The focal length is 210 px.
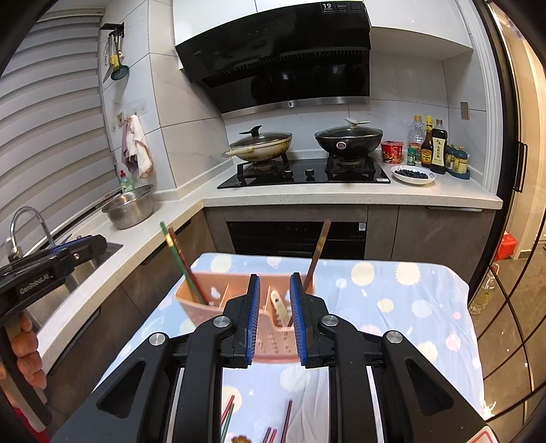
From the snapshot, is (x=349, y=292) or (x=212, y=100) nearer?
(x=349, y=292)

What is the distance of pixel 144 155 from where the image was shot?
2.653 feet

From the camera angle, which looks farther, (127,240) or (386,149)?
(386,149)

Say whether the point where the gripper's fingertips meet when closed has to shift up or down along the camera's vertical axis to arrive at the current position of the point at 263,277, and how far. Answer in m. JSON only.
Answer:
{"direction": "down", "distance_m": 0.030}

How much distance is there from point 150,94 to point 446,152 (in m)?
1.437

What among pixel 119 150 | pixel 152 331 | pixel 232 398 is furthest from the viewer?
pixel 119 150

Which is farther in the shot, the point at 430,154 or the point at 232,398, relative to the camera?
the point at 430,154

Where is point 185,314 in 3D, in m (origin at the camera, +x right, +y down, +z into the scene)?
(-0.193, 0.185, 0.405)

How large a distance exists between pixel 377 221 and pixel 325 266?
401mm

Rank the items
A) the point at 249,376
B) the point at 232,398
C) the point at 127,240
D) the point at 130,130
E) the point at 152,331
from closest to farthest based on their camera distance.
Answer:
the point at 232,398, the point at 249,376, the point at 152,331, the point at 127,240, the point at 130,130

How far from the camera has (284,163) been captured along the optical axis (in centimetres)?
111.0

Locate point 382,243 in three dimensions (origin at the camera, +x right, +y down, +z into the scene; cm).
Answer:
(42.7, 5.6, 76.4)

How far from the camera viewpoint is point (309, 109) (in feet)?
3.561

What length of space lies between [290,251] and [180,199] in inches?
22.15

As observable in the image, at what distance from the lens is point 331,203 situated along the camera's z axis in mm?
731

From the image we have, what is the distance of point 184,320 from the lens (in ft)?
1.280

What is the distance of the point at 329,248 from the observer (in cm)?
85.1

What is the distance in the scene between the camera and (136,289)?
0.560m

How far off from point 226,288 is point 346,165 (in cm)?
82.0

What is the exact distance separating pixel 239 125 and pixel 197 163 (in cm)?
42.3

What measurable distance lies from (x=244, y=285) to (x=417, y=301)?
1.121 ft

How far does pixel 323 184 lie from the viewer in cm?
79.7

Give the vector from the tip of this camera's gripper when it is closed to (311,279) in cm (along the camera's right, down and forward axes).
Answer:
(4.7, 2.9, 13.7)

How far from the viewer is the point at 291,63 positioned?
79.7 centimetres

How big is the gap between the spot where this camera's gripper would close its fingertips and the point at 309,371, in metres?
0.242

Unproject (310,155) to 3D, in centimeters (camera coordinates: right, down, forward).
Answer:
(21.8, -44.3, 120.8)

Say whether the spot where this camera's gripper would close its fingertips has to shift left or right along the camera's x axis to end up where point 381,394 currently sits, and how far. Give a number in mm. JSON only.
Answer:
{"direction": "right", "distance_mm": 37}
